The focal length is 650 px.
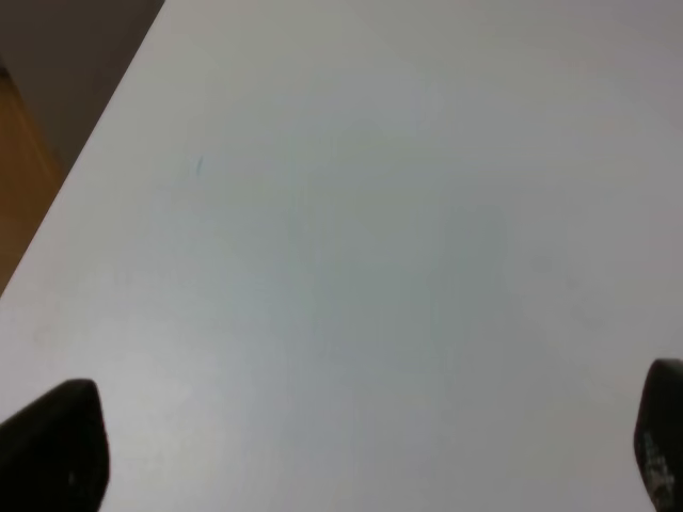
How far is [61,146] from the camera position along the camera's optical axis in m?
1.019

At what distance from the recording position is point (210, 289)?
1.060ft

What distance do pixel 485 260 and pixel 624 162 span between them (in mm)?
112

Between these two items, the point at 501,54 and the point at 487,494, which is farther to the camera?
the point at 501,54

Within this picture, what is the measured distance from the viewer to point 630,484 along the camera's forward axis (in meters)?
0.290

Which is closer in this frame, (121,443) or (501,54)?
(121,443)

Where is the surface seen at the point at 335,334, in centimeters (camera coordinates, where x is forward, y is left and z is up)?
(31.5, 0.2, -4.0)

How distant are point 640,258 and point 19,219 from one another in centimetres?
110.9

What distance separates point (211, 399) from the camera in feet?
0.973

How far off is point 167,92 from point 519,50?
22.3 centimetres

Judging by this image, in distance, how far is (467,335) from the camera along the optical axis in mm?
320

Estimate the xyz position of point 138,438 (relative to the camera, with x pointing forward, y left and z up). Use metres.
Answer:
(0.286, 0.088, -0.082)

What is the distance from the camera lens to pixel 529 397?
306 mm

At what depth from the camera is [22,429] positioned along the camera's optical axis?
0.304 ft

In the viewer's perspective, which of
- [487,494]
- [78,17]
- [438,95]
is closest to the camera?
[487,494]

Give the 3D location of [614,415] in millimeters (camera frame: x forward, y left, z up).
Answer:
(305, -127, -76)

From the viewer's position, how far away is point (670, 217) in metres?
0.362

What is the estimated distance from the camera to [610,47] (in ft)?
1.406

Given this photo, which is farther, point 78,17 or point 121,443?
point 78,17

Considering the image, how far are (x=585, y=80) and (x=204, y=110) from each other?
236 mm

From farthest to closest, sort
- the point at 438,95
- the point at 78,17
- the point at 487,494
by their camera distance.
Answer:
the point at 78,17 → the point at 438,95 → the point at 487,494

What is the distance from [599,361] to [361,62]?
0.224 m

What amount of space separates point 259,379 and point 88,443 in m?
0.199
